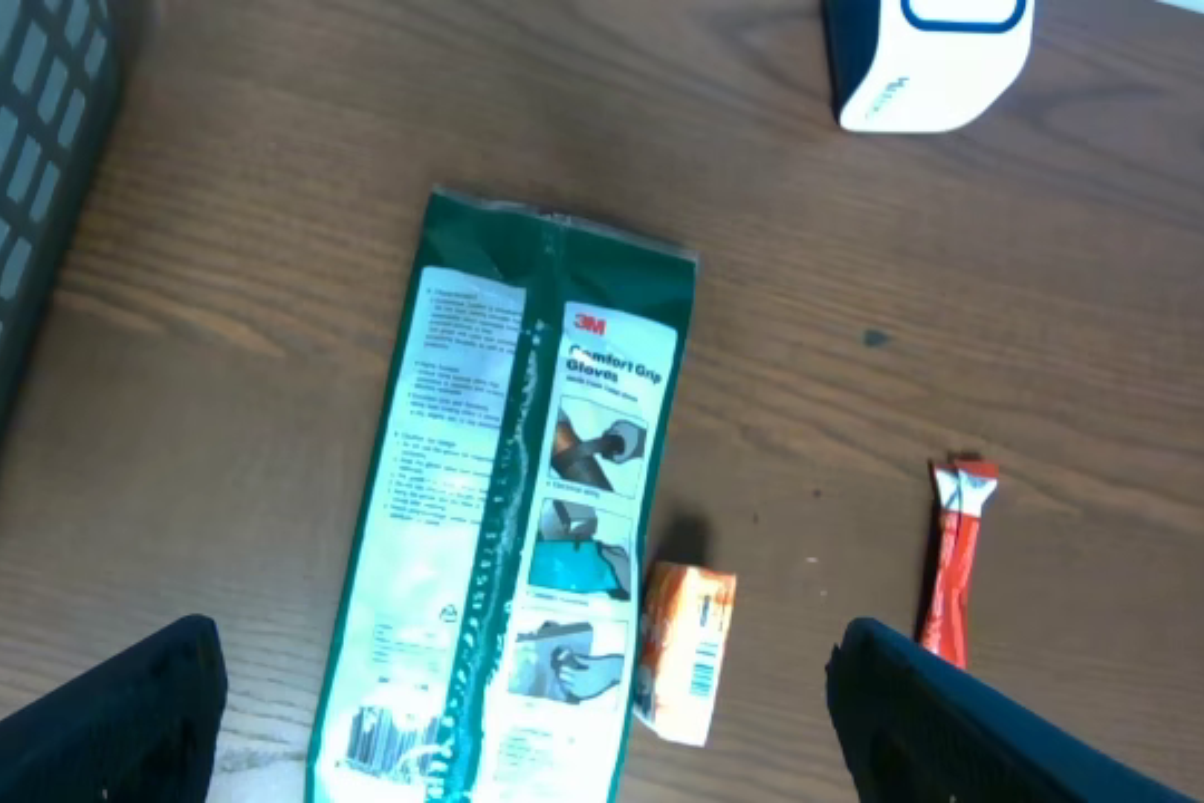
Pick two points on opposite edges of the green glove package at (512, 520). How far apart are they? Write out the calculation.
Physical span ~ 12.9 cm
Endpoints: (366, 494), (642, 544)
Span in pixels = sqrt((642 - 366)**2 + (544 - 494)**2) = 280 px
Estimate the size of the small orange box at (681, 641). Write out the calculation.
Physical span ~ 7.5 cm
Endpoints: (663, 737), (696, 566)
Span in pixels = sqrt((696 - 663)**2 + (737 - 566)**2) = 174 px
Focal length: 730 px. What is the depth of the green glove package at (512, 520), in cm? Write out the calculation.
Distance = focal length * physical span / span in pixels = 730 * 12.9 / 280 = 33.6 cm
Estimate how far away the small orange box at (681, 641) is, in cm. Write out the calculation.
Distance = focal length * physical span / span in pixels = 730 * 7.5 / 174 = 31.5 cm
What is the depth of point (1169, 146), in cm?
46.0
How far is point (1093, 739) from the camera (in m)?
0.390
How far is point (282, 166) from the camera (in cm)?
38.2
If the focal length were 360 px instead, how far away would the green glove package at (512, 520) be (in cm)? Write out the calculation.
Distance = focal length * physical span / span in pixels = 360 * 12.9 / 280 = 16.6 cm
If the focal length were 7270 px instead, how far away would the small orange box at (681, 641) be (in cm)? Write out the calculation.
Distance = focal length * physical span / span in pixels = 7270 * 7.5 / 174 = 313.4 cm
